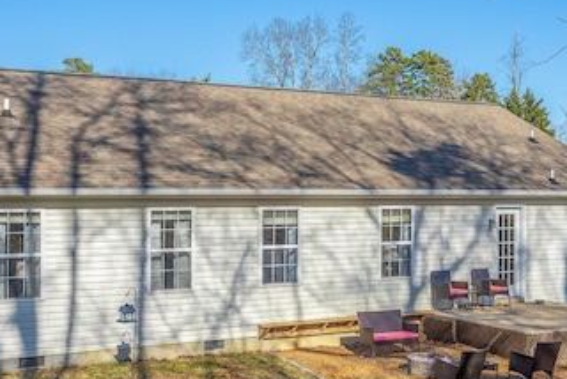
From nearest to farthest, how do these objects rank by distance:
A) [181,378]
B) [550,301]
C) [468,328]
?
[181,378], [468,328], [550,301]

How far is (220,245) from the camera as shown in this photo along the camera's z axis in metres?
14.9

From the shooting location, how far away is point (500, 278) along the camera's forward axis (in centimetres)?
1820

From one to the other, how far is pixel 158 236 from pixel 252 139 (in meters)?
3.66

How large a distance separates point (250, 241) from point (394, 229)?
3.48m

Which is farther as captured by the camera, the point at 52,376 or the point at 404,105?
the point at 404,105

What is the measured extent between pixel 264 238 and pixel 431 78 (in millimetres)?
38221

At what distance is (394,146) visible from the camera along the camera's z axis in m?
18.7

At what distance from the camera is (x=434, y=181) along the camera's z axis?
17220mm

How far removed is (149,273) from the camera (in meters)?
14.3

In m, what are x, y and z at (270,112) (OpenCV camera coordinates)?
(-0.33, -1.88, 18.90)

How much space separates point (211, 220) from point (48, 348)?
3.73 meters

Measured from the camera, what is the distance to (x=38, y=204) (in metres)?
13.3

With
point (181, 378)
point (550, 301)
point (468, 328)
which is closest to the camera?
point (181, 378)

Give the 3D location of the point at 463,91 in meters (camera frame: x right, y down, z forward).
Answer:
(11.56, -6.33, 50.00)

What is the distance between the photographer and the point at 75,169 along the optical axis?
13.8 metres

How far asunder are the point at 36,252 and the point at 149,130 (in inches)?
157

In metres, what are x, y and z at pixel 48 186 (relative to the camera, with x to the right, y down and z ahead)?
(-3.94, -0.04, 12.94)

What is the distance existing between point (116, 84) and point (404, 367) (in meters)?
9.45

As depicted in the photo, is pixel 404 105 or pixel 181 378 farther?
pixel 404 105

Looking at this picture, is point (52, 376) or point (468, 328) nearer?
point (52, 376)

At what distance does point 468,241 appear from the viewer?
58.1 ft

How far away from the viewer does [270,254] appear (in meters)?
15.4
